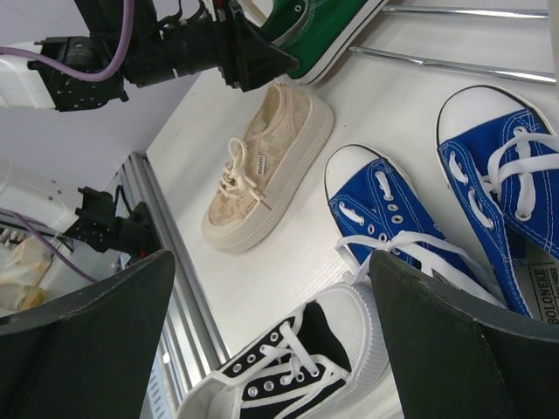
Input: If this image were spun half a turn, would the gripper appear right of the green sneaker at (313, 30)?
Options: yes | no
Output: yes
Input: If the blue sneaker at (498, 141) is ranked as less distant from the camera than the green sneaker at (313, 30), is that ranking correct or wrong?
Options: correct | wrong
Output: correct
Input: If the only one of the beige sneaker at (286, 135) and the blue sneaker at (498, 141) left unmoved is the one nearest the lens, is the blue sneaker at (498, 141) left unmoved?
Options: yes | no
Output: yes
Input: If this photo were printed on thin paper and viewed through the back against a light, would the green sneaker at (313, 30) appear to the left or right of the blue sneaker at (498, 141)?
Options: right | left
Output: right
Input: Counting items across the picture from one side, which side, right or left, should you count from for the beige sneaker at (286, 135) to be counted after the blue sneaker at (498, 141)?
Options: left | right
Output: right
